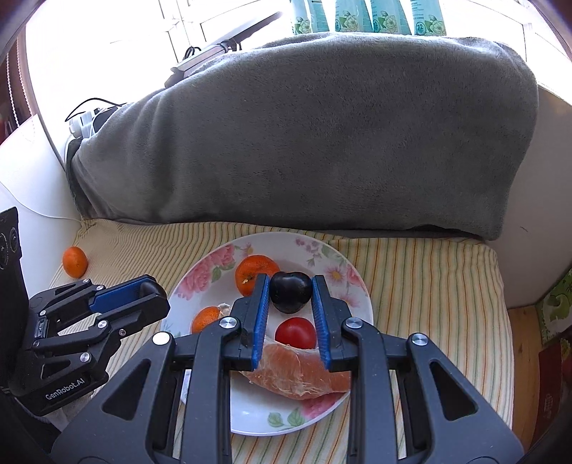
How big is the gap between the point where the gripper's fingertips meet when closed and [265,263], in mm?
58

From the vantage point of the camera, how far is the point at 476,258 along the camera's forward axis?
15.5 cm

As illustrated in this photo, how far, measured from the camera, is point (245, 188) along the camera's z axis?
23.1 centimetres

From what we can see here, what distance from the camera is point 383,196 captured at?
0.582ft

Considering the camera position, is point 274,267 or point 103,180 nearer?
point 274,267

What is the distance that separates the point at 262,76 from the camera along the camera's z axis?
14.1 centimetres

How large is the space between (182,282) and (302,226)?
0.140 meters

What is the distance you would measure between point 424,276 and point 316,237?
0.367ft

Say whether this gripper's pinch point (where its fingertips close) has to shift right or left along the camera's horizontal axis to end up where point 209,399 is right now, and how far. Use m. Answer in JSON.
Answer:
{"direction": "left", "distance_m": 0.022}

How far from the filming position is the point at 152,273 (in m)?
0.252

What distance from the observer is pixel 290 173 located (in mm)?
198

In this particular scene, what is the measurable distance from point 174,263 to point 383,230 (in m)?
0.251

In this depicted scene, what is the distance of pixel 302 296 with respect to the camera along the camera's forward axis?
0.359 ft

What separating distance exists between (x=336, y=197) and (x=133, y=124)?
243mm

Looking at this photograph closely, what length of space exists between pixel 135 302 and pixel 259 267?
10.3cm

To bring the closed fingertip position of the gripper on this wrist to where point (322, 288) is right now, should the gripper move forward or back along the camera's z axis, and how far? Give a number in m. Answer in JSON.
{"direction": "back", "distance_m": 0.024}

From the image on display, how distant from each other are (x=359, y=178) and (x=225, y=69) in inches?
5.79

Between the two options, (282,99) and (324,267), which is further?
(324,267)

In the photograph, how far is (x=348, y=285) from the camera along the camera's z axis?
161mm

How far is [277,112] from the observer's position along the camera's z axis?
15.9cm

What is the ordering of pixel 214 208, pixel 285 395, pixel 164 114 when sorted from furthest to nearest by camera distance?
pixel 214 208 > pixel 164 114 > pixel 285 395

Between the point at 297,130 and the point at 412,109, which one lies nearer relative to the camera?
the point at 412,109

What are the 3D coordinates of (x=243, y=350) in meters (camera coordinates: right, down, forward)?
(-0.015, 0.044, 0.068)

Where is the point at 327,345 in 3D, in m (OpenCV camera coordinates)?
(0.014, 0.043, 0.069)

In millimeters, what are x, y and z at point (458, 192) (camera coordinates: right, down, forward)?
(147, -29, 146)

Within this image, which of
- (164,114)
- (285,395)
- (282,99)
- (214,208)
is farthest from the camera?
(214,208)

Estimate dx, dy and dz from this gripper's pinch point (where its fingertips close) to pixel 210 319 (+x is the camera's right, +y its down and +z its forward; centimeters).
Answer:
(-6.3, 3.8, 2.7)
